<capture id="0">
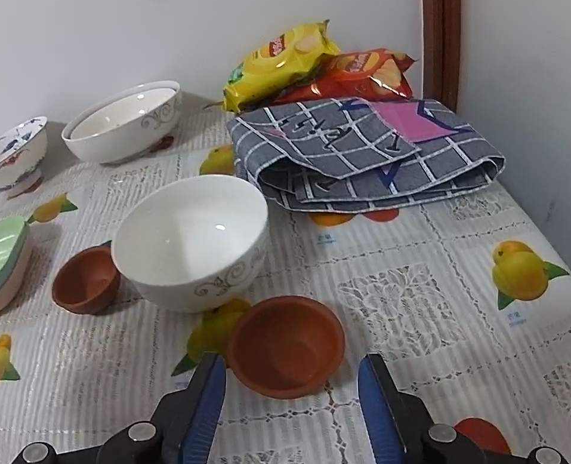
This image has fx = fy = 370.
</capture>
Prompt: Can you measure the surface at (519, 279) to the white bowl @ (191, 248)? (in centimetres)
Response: Roughly 28.1cm

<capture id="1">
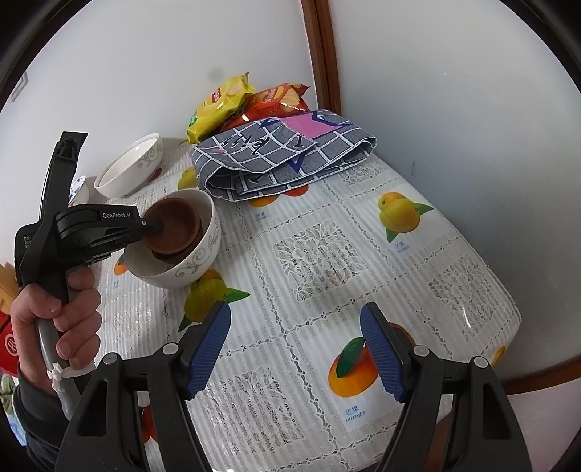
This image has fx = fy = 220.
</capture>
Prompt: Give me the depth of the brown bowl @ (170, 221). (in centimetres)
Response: Roughly 23.0cm

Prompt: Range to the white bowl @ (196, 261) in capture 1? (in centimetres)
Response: Roughly 19.7cm

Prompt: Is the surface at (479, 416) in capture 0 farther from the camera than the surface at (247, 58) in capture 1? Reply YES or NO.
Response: NO

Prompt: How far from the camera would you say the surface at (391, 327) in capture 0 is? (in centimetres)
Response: Roughly 24.5cm

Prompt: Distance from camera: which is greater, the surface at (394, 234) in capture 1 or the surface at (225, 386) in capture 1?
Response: The surface at (394, 234) in capture 1

